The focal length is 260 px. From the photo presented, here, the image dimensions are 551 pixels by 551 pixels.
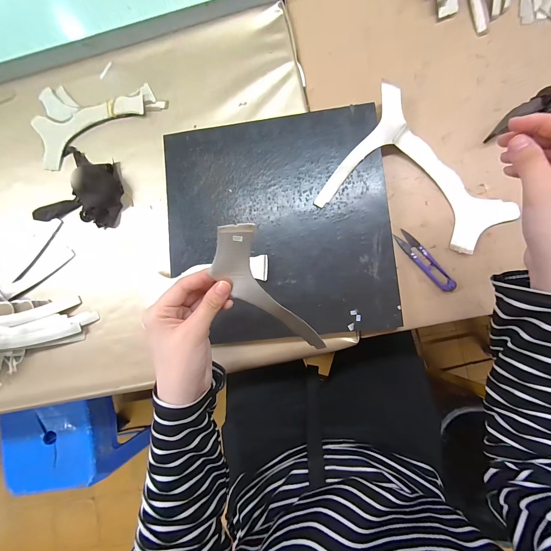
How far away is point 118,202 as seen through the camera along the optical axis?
0.40 metres

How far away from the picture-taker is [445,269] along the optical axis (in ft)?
1.15

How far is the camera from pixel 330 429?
51.2 centimetres

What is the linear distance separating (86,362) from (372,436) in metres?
0.51

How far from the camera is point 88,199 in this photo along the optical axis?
1.245 feet

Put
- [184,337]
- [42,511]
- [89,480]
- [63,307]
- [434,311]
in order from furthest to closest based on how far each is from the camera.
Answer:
[42,511]
[89,480]
[63,307]
[434,311]
[184,337]

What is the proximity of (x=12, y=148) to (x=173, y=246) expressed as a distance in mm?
305

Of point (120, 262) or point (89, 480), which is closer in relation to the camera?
point (120, 262)

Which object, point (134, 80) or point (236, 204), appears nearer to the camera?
point (236, 204)

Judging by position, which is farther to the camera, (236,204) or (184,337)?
(236,204)

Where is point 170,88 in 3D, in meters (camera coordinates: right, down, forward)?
(-0.160, -0.286, 0.405)

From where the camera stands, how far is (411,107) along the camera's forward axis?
376 millimetres

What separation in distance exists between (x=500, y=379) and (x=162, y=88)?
1.923 feet

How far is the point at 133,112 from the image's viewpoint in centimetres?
39.7

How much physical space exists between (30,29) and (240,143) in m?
0.56

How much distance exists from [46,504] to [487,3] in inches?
76.10

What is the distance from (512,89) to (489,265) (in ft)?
0.80

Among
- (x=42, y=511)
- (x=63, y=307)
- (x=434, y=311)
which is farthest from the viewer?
(x=42, y=511)

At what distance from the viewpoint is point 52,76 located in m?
0.41

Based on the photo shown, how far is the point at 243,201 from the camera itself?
14.17 inches

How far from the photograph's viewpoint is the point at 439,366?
0.94m

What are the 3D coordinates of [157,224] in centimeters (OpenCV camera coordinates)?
(-17.7, -7.7, 39.7)

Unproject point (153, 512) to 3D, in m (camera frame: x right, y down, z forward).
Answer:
(-0.123, 0.238, 0.266)
